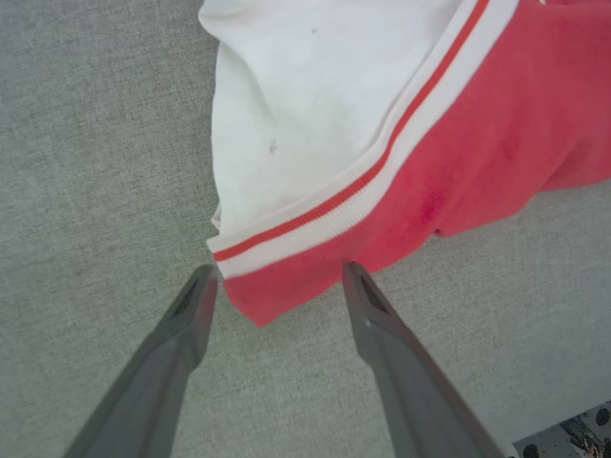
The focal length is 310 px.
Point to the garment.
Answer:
[452, 140]

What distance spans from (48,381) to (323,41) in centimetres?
19.3

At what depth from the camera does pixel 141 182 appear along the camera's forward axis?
0.445ft

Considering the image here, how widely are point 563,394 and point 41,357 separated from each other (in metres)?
0.262

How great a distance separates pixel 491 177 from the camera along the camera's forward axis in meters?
0.147

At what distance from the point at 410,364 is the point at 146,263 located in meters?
0.116

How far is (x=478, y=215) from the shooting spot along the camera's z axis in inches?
6.12

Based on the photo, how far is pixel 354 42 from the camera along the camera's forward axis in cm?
12.6

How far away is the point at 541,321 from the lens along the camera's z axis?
16.6cm

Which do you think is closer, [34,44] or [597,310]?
[34,44]

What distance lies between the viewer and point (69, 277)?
0.437 feet

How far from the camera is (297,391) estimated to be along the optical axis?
0.151 metres

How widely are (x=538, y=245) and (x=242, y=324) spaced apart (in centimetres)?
15.2

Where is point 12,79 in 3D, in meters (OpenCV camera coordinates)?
(-0.136, -0.070, 0.131)

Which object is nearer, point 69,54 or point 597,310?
point 69,54

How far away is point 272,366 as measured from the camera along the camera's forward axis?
14.8cm

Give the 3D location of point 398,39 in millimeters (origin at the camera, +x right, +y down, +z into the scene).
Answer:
(37, -76, 125)
